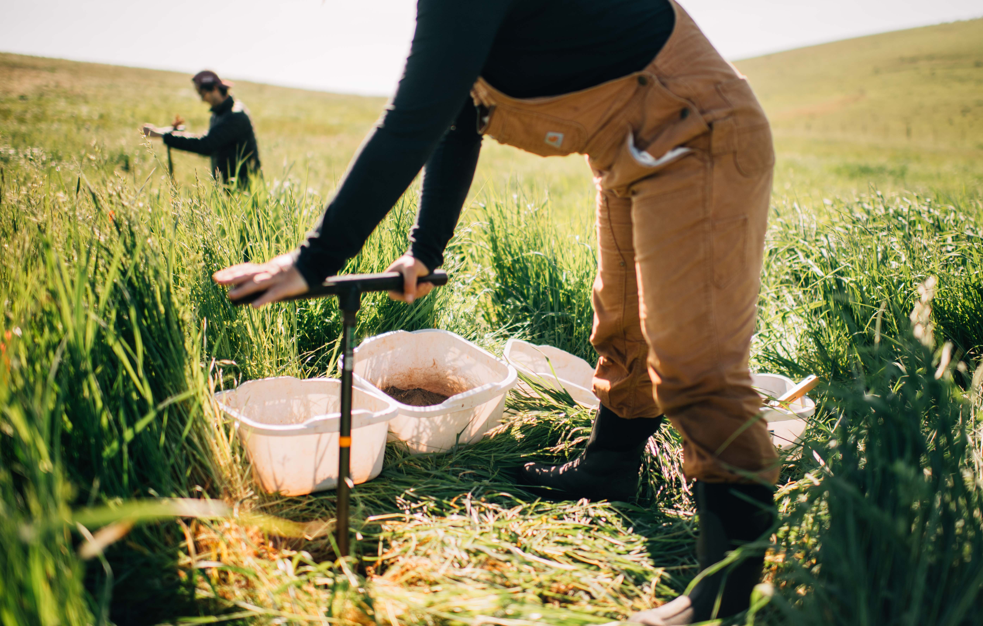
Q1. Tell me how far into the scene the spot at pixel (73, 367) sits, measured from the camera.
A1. 102.0 centimeters.

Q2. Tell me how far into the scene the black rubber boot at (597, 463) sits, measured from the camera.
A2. 139.0 centimeters.

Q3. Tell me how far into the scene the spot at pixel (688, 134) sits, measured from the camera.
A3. 101.2 centimeters.

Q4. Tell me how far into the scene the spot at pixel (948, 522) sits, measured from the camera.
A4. 92.0 centimeters.

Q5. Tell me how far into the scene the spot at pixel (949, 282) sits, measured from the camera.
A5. 175.5 centimeters.

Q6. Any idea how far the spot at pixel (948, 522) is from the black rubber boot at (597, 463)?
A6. 63.1 centimeters.

